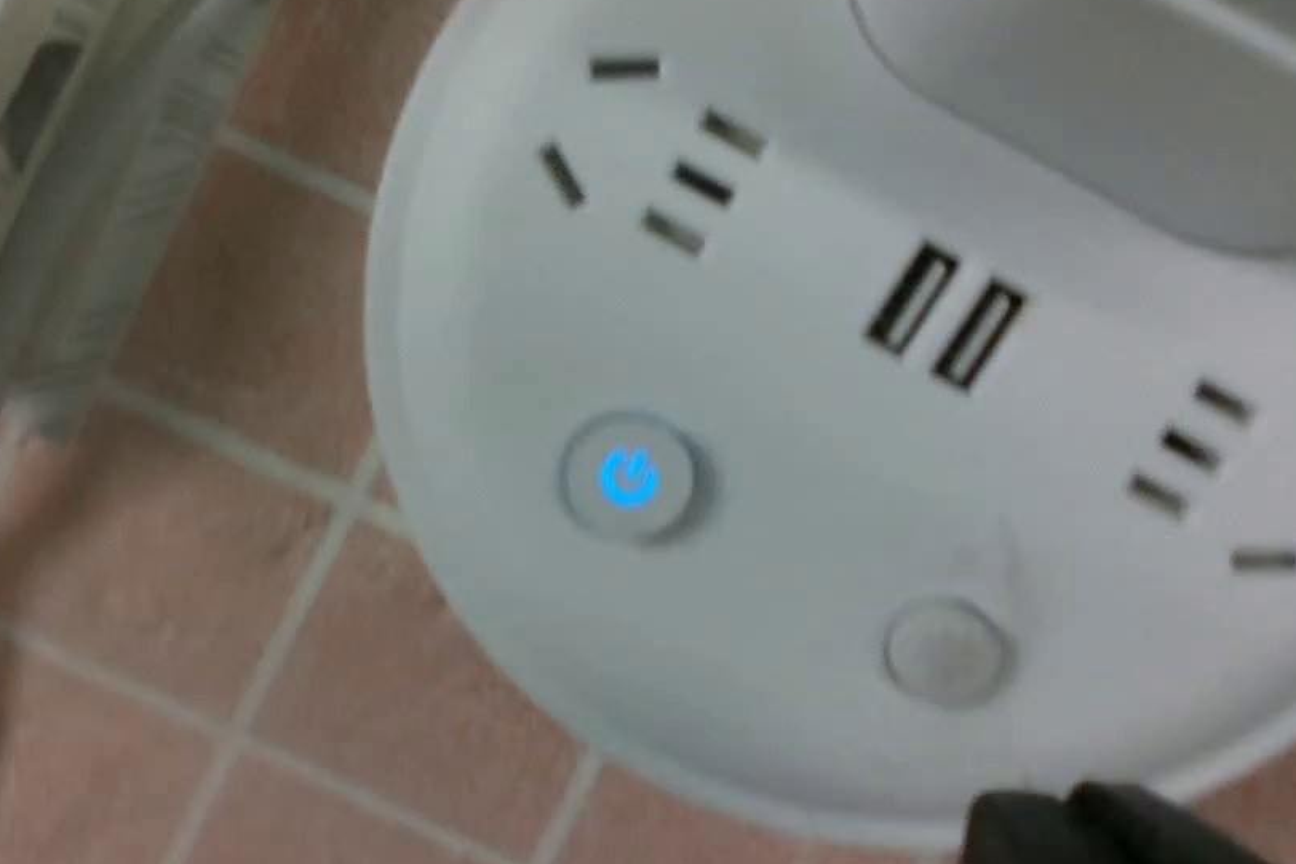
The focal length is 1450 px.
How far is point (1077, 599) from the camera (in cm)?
16.7
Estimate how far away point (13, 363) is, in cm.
19.2
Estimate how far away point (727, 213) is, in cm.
16.4
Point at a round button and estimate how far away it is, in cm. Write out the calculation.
Position in the image: (632, 473)
Edges: (563, 468), (694, 487)
Size in the image = √((694 − 563)² + (487 − 468)²) = 132 px
Real size ≈ 1.5 cm
Distance from the camera = focal length × real size ÷ size in the image = 1450 × 1.5 ÷ 132 = 16.5 cm
